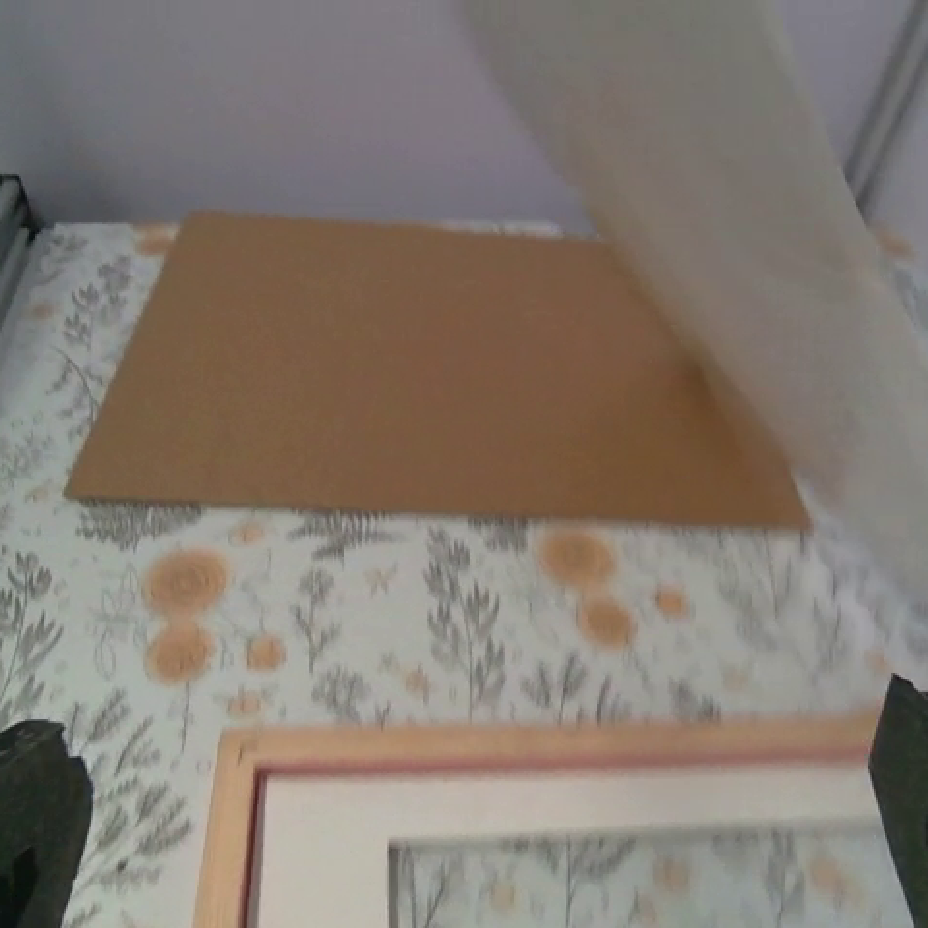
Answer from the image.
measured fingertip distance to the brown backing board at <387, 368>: 44.4 centimeters
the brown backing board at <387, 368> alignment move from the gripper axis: left by 6.0 centimeters, then down by 9.5 centimeters
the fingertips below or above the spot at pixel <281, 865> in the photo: above
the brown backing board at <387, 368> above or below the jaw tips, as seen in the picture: above
